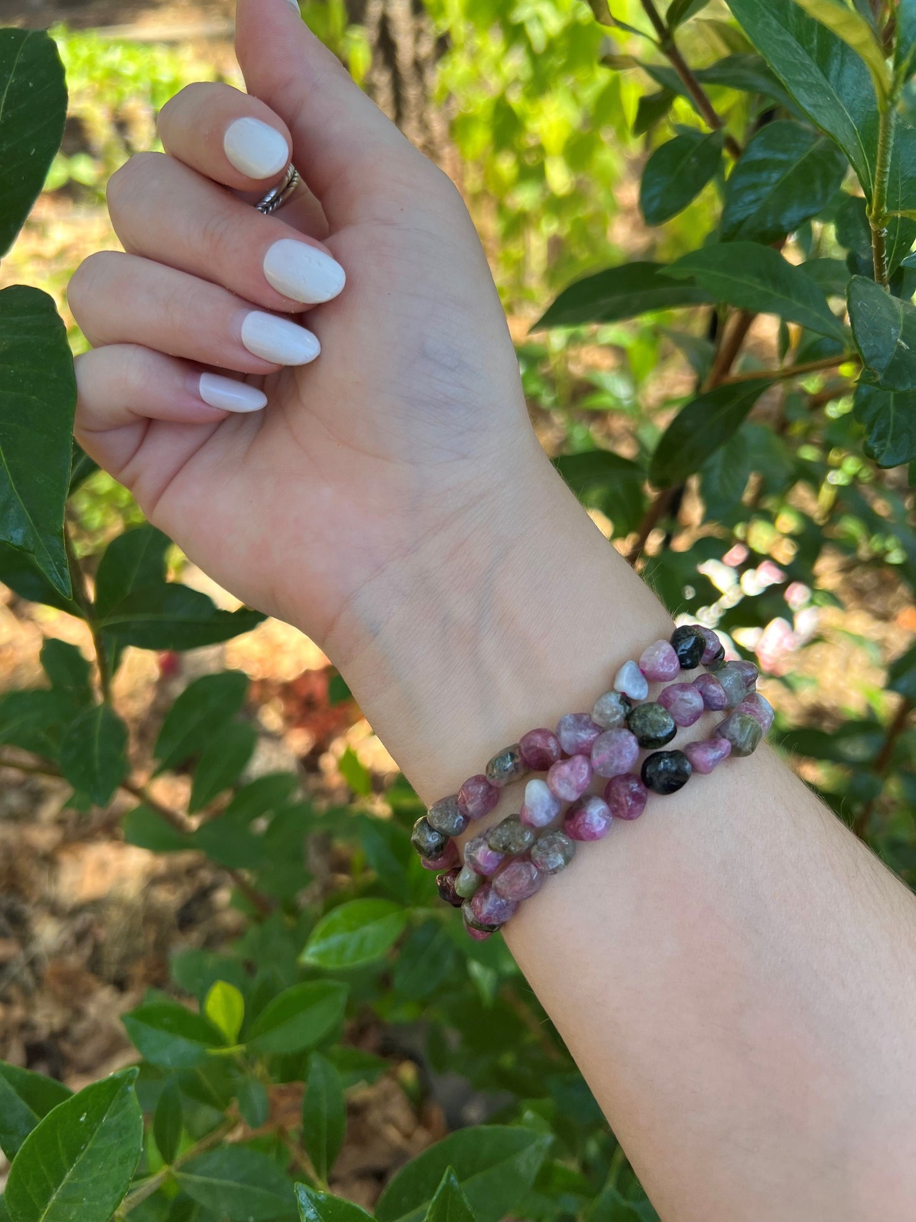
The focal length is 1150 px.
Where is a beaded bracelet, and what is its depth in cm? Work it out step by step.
Location: (577, 769)
Endpoints: (437, 886), (752, 664)
Size in the image = sqrt((752 - 437)^2 + (886 - 664)^2) = 385 px
Actual size: about 6.6 cm
Depth = focal length * actual size / size in the image = 1150 * 6.6 / 385 = 19.7 cm
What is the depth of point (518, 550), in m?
0.221
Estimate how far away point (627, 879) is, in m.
0.196
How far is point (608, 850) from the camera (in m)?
0.198
